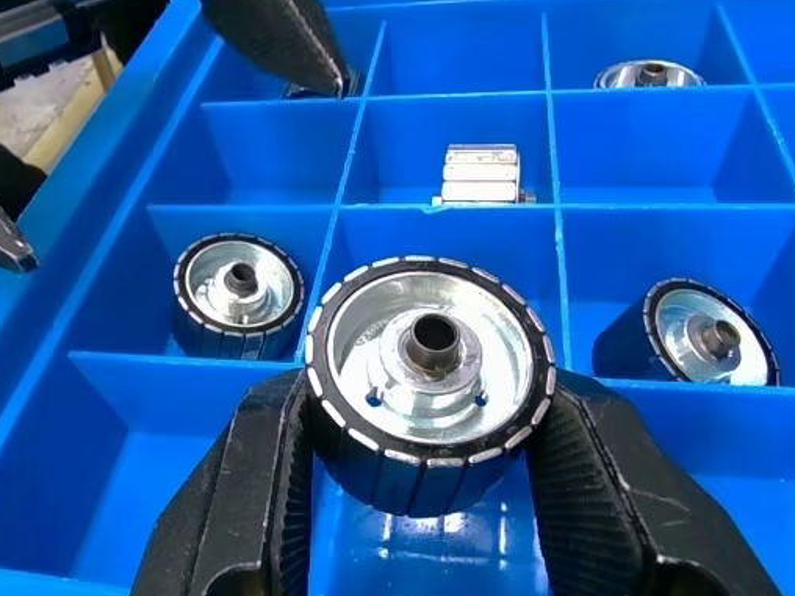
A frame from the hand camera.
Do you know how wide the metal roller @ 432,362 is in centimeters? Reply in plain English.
3.4 centimetres
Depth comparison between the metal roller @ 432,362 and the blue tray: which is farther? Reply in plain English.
It would be the blue tray.
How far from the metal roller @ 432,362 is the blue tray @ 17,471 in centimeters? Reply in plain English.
I get 8.8 centimetres.
